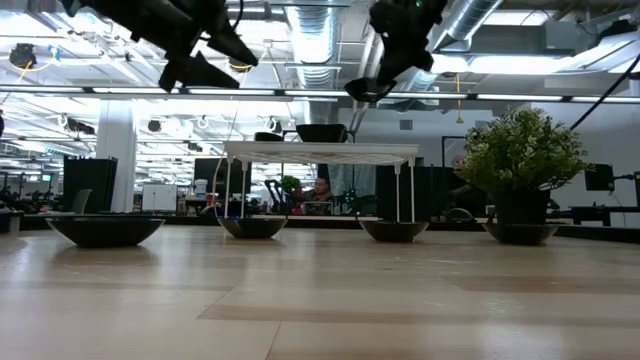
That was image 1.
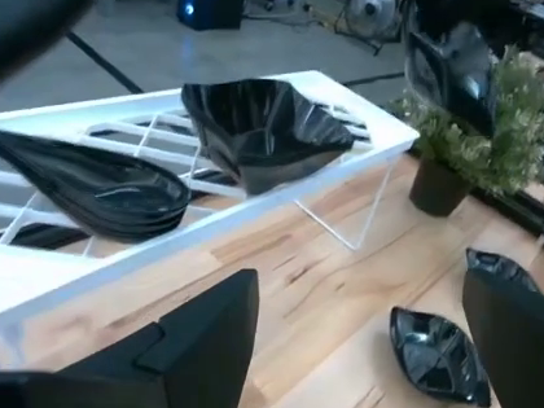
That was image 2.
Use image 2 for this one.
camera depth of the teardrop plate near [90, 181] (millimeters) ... 220
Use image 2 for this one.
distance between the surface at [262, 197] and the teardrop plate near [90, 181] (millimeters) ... 92
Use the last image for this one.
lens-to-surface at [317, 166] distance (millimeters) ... 277
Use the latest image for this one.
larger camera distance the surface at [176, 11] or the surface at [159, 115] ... surface at [176, 11]
